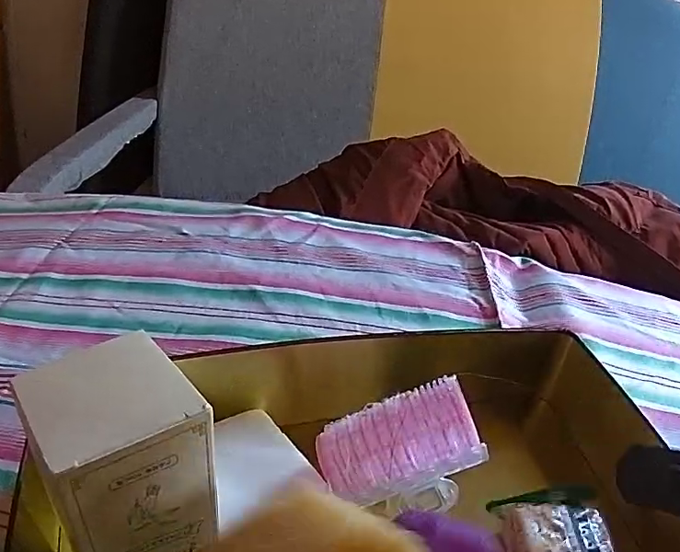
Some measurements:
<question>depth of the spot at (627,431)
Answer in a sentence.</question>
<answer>Seen from the camera, the spot at (627,431) lies at a depth of 248mm.</answer>
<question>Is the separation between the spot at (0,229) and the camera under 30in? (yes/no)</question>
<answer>yes</answer>
